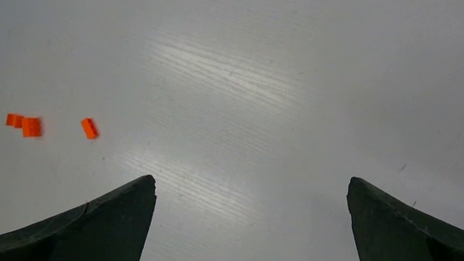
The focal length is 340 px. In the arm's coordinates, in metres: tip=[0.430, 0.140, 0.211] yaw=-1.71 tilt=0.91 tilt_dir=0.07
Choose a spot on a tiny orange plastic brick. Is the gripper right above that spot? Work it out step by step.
Tiny orange plastic brick: at (90, 129)
Spot straight below the gripper: (307, 162)
Offset right in the picture ≈ -0.254 m
Offset up in the picture ≈ 0.035 m
Picture right, in the arm's axes = (cos(yaw), sin(yaw)) = (cos(-1.71), sin(-1.71)) = (-0.139, -0.990)
Picture up, in the arm's axes = (-sin(yaw), cos(yaw)) = (0.990, -0.139)
Move = offset right * picture right + offset up * picture up = -0.254 * (-0.139, -0.990) + 0.035 * (0.990, -0.139) = (0.070, 0.247) m
Goal = tip + move = (0.430, 0.140) + (0.070, 0.247) = (0.500, 0.387) m
Length of the move = sqrt(0.070^2 + 0.247^2) = 0.257 m
Lined up (within 0.02 m)? 0.257 >= 0.02, so no
